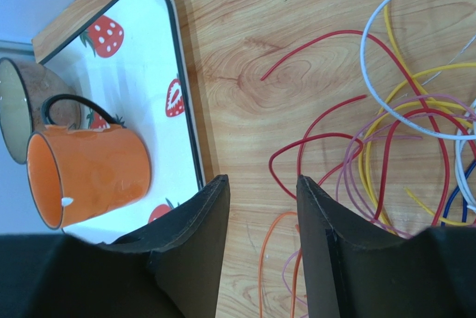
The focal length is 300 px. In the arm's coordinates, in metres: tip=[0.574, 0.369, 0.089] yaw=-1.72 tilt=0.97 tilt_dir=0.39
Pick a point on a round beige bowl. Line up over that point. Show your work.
Round beige bowl: at (28, 83)
Spot straight below the gripper: (319, 167)
Offset right in the image: about -0.319 m
Offset up in the image: about 0.075 m
Image right, in the arm's axes = (cos(yaw), sin(yaw)) = (cos(-1.72), sin(-1.72)) = (-0.149, -0.989)
Image up, in the arm's axes = (-sin(yaw), cos(yaw)) = (0.989, -0.149)
Move = offset right * image right + offset up * image up = -0.319 * (-0.149, -0.989) + 0.075 * (0.989, -0.149) = (0.122, 0.304) m
New position = tip + move = (0.574, 0.369) + (0.122, 0.304) = (0.696, 0.673) m
Distance to move = sqrt(0.122^2 + 0.304^2) = 0.328 m
Already lined up (within 0.02 m)? 0.328 >= 0.02, so no
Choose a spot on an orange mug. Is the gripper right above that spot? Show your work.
Orange mug: at (88, 163)
Spot straight below the gripper: (319, 167)
Offset right in the image: about -0.187 m
Offset up in the image: about -0.004 m
Image right, in the arm's axes = (cos(yaw), sin(yaw)) = (cos(-1.72), sin(-1.72)) = (-0.149, -0.989)
Image up, in the arm's axes = (-sin(yaw), cos(yaw)) = (0.989, -0.149)
Move = offset right * image right + offset up * image up = -0.187 * (-0.149, -0.989) + (-0.004) * (0.989, -0.149) = (0.024, 0.186) m
New position = tip + move = (0.574, 0.369) + (0.024, 0.186) = (0.598, 0.555) m
Distance to move = sqrt(0.024^2 + 0.186^2) = 0.188 m
Lined up (within 0.02 m)? 0.188 >= 0.02, so no
